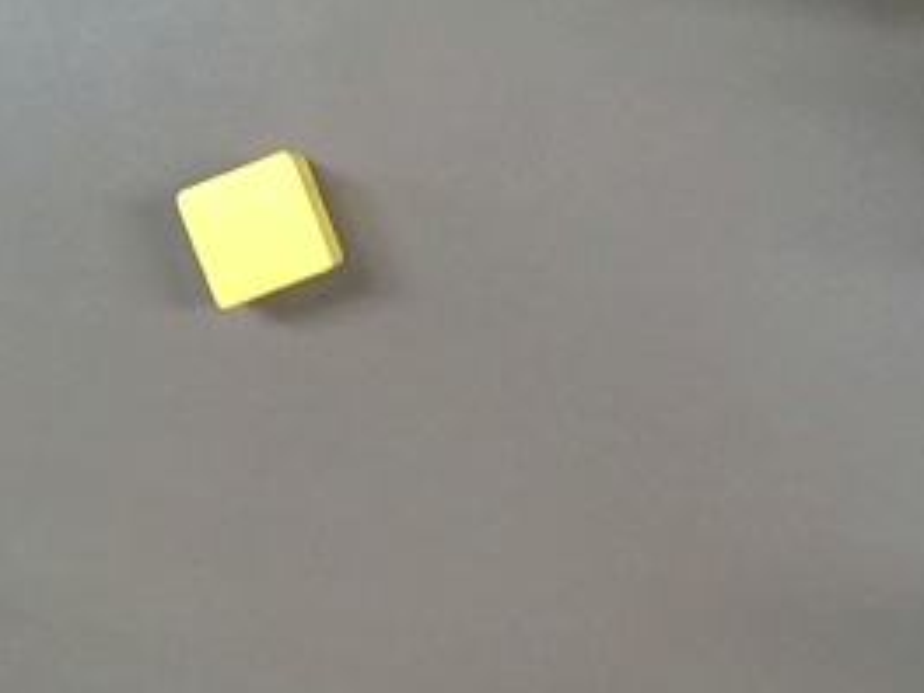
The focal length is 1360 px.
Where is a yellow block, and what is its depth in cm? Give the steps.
Position in the image: (260, 229)
Endpoints: (198, 252), (322, 203)
Apparent size = √((322 - 198)² + (252 - 203)²) = 133 px
True size ≈ 5.2 cm
Depth = focal length · true size / apparent size = 1360 · 5.2 / 133 = 53.2 cm
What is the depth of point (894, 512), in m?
0.590
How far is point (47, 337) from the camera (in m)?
0.589
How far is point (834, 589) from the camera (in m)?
0.596
